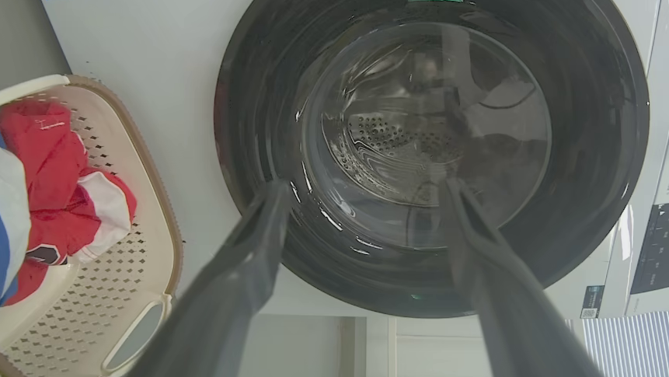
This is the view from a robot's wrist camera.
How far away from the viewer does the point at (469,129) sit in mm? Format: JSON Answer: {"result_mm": 466}
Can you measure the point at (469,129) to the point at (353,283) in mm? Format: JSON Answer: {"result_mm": 265}
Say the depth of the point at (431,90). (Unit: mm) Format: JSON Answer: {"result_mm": 462}
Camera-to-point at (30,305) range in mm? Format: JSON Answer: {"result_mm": 501}
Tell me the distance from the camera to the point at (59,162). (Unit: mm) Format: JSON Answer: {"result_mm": 419}
